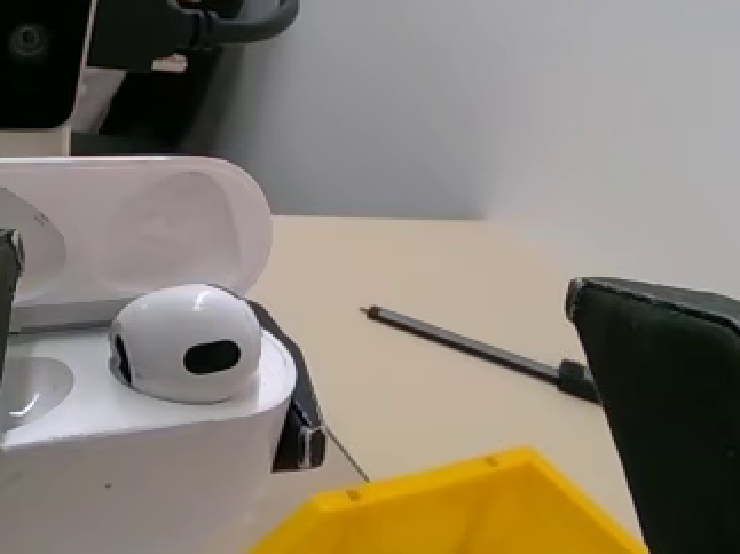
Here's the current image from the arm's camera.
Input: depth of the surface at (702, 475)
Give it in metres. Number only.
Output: 0.083
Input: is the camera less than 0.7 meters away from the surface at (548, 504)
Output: yes
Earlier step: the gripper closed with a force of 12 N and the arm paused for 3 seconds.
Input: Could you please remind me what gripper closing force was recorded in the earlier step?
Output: It was 12 N.
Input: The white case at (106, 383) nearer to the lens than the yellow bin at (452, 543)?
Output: yes
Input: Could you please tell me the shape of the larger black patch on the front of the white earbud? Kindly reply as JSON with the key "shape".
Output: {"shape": "oval"}
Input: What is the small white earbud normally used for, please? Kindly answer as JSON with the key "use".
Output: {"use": "listening to audio"}
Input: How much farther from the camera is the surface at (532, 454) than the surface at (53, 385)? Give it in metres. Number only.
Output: 0.310
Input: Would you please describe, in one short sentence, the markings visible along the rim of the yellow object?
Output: The yellow rim has two small, darker rectangular marks on it.
